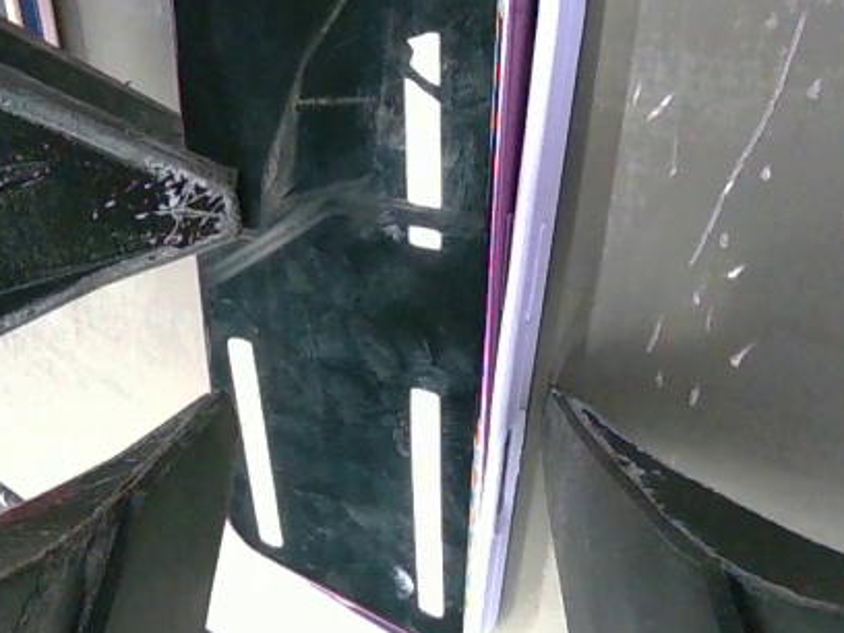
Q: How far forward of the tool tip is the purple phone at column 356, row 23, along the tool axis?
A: 1.5 inches more.
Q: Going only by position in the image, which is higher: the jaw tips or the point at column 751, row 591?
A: The jaw tips are higher in the image.
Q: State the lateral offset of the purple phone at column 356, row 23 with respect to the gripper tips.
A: Best guess: 0.2 inches left.
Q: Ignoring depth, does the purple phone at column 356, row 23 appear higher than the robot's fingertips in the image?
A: Yes.
